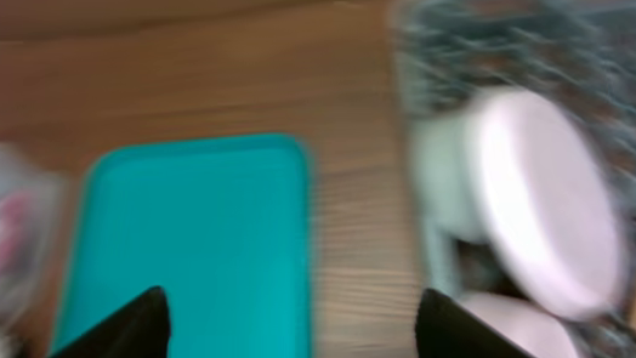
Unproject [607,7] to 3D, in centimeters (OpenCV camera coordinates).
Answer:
(30.9, -18.4, 43.3)

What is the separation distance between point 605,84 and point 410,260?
278 millimetres

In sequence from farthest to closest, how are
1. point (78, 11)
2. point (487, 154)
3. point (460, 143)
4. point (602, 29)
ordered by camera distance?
point (78, 11)
point (602, 29)
point (460, 143)
point (487, 154)

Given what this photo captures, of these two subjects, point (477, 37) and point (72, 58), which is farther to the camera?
point (72, 58)

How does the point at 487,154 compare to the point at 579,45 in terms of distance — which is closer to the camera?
the point at 487,154

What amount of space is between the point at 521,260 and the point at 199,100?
1.404ft

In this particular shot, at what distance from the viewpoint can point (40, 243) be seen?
1.621 ft

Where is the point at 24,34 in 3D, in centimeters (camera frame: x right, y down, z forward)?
(-48.8, -24.0, 60.9)

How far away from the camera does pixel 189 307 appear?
0.439 metres

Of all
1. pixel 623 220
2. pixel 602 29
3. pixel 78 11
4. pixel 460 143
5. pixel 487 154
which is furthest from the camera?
pixel 78 11

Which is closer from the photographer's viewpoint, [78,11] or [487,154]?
[487,154]

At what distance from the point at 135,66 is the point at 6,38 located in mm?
261

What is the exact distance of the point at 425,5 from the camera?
0.398m

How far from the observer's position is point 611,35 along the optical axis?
44.2 cm

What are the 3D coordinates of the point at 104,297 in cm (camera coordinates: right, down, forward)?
(-25.8, 14.4, 46.2)

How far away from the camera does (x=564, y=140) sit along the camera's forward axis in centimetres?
33.5

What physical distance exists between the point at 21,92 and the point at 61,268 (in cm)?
32.4

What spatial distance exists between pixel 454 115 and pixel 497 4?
0.174m

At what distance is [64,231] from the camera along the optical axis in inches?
19.86

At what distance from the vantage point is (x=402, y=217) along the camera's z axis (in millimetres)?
432

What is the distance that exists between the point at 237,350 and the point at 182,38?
1.447ft

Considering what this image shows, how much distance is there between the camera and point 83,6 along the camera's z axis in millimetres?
549

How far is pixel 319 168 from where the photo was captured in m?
0.467
